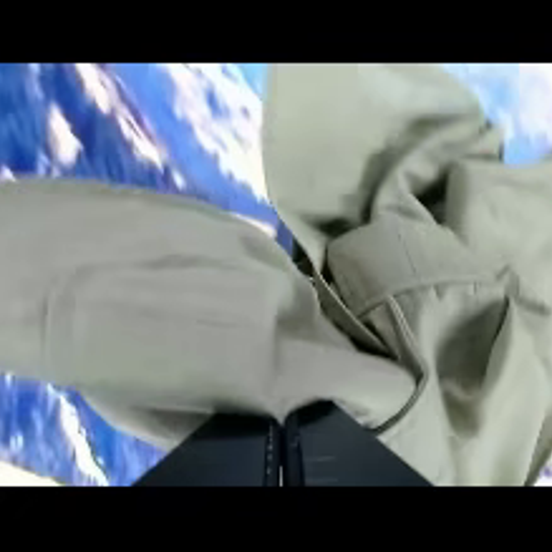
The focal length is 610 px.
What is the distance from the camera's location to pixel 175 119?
313mm

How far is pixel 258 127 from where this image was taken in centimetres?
33.2

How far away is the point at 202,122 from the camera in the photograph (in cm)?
32.0

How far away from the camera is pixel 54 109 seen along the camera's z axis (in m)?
0.287

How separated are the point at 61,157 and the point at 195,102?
7.6 cm

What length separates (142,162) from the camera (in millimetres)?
305

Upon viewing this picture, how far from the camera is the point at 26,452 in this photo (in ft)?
0.917

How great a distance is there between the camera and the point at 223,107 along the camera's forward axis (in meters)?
0.324

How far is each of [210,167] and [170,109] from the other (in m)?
0.036

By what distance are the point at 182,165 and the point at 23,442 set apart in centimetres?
15.6

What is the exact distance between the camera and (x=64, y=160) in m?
0.288

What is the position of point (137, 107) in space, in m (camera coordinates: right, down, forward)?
(-0.070, -0.085, 0.304)

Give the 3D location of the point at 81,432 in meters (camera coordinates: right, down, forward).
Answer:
(-0.094, 0.076, 0.289)

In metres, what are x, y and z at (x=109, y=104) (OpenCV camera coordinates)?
(-0.082, -0.085, 0.298)

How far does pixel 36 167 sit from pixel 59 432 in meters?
0.126

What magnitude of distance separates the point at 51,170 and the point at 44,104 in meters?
0.031

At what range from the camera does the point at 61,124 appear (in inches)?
11.35

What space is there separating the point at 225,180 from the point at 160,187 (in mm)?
36
